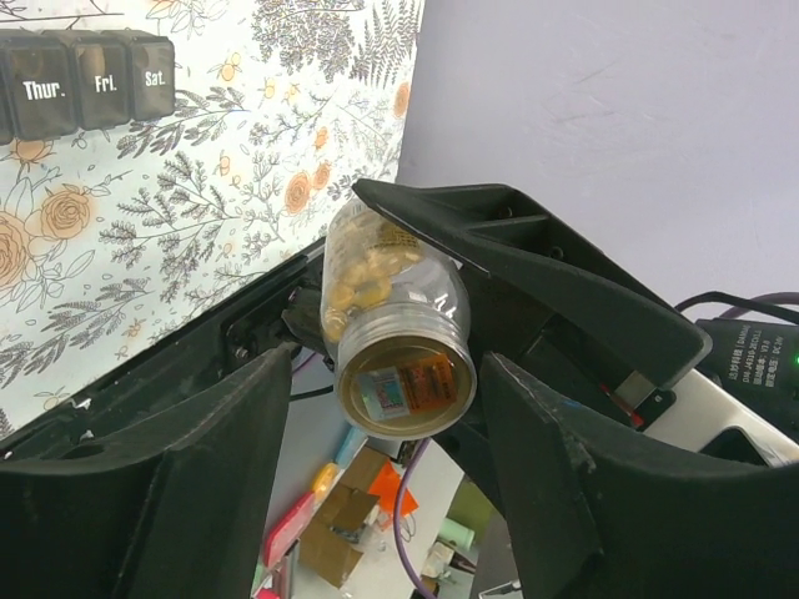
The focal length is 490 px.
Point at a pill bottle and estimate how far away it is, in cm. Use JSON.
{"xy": [395, 300], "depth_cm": 14.2}
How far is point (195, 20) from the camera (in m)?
0.28
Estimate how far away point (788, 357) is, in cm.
20.3
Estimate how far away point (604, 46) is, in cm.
52.6
